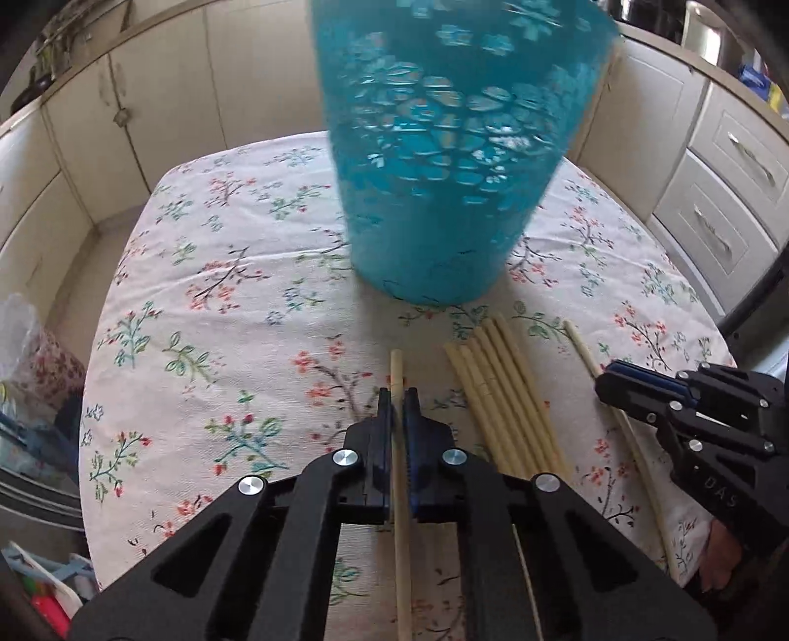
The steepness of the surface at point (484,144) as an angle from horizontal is 85 deg.
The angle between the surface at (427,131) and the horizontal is 83 deg.
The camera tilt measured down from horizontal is 56 deg.
